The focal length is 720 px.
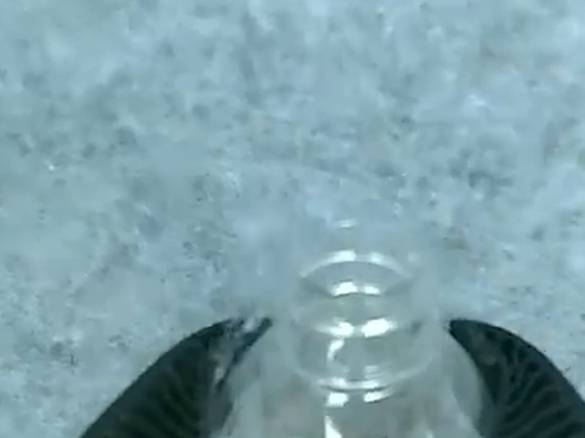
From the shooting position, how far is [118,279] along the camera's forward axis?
129mm

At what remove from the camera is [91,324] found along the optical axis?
5.34 inches

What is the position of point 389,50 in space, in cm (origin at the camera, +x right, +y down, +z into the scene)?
(1.4, -2.4, 9.9)

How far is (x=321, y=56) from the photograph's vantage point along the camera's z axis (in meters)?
0.102

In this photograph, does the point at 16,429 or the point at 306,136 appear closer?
the point at 306,136

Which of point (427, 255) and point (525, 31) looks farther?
point (427, 255)

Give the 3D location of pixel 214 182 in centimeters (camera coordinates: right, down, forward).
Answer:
(-1.2, -0.6, 11.6)

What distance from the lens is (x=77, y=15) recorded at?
10.5 cm

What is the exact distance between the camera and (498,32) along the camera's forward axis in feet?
0.313

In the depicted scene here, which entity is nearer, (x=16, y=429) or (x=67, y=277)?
(x=67, y=277)

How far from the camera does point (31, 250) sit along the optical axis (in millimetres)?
129

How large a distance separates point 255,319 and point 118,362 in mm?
30

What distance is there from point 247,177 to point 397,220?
0.081 ft

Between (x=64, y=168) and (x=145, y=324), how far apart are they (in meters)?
0.032

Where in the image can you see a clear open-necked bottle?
(353, 408)

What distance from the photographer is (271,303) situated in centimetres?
12.5

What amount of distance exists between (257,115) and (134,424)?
0.046 m

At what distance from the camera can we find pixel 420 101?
10.2cm
